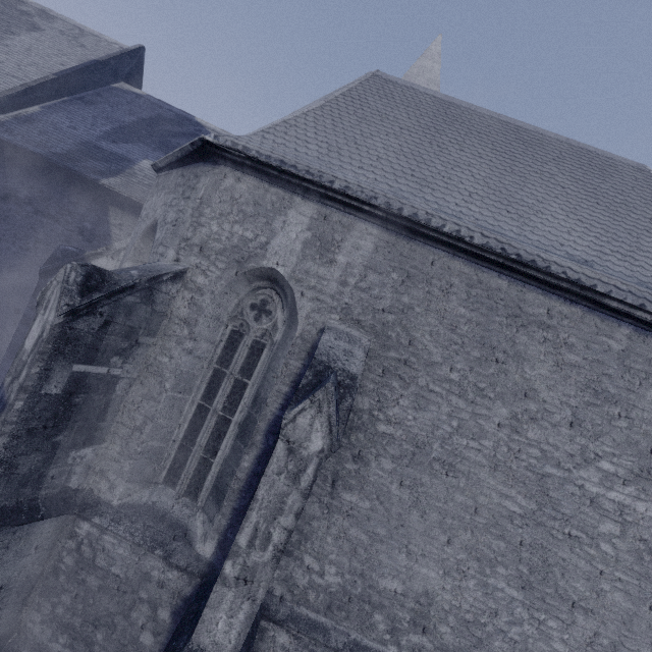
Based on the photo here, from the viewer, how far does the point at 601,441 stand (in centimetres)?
412

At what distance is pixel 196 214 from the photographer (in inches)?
189

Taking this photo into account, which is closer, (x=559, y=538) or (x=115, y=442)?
(x=559, y=538)

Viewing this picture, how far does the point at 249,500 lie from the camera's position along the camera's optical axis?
4.40 m

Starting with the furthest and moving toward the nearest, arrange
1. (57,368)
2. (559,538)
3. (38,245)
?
(38,245) > (559,538) > (57,368)

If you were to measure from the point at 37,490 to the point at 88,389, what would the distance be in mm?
1360

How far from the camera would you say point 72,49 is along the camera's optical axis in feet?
38.9

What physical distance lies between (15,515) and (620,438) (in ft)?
24.4

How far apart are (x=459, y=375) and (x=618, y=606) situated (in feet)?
10.8

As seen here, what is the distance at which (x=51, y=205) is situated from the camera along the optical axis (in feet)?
30.2

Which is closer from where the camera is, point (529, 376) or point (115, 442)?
point (529, 376)

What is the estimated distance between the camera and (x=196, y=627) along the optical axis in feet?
11.0

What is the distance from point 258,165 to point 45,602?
6.55 meters

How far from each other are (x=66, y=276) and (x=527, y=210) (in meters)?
6.54

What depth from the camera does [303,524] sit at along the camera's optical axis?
14.2 ft

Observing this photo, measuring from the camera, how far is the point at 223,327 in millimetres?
4844

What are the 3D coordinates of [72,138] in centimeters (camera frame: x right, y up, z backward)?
(-761, 565, -980)

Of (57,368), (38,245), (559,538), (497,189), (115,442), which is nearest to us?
(57,368)

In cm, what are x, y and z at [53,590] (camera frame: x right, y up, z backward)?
(-362, -351, -433)

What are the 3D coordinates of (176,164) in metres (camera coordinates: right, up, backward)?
(-2.60, 2.82, -5.68)

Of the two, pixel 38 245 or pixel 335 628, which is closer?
pixel 335 628

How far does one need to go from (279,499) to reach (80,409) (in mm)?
2881

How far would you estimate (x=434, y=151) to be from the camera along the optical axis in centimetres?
609
